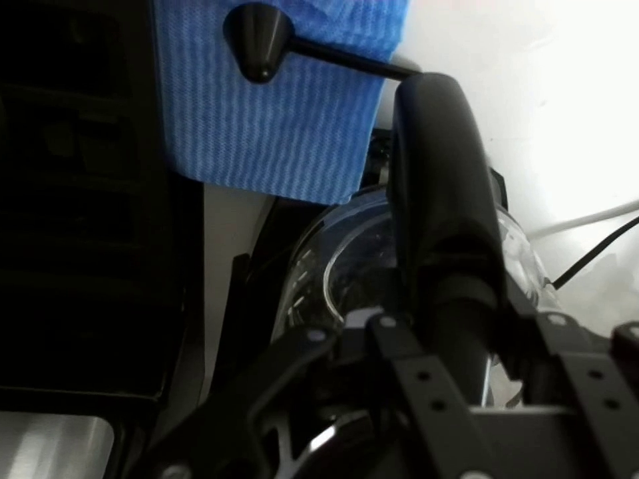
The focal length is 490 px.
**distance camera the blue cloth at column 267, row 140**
About 0.28 m from the camera.

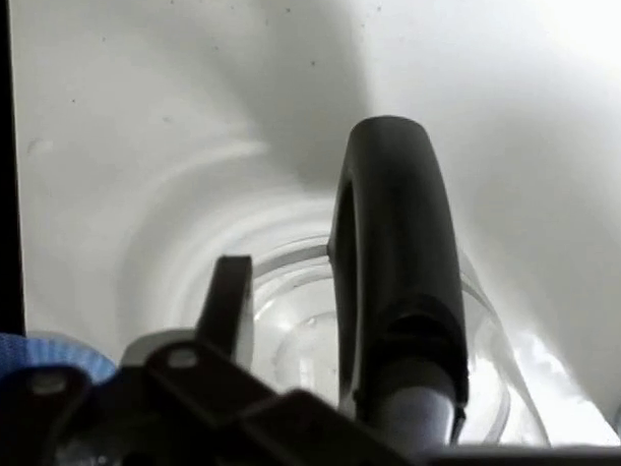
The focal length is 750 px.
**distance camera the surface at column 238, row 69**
About 0.28 m from the camera.

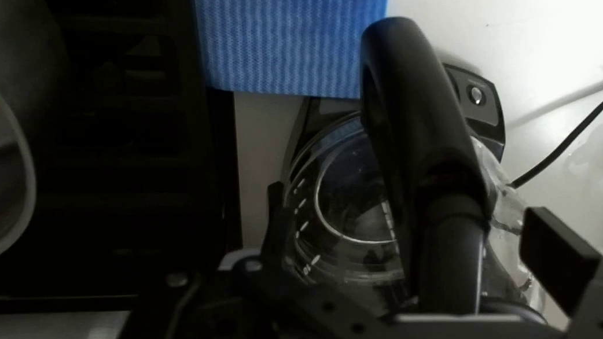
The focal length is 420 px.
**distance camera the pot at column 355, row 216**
About 0.24 m from the camera.

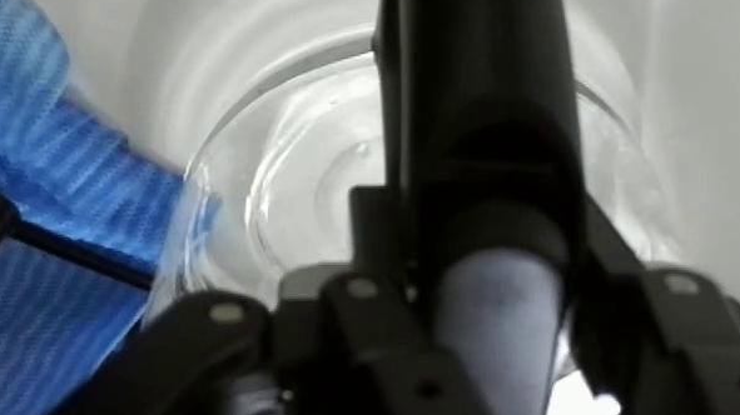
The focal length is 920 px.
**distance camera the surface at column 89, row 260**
About 0.30 m from the camera.

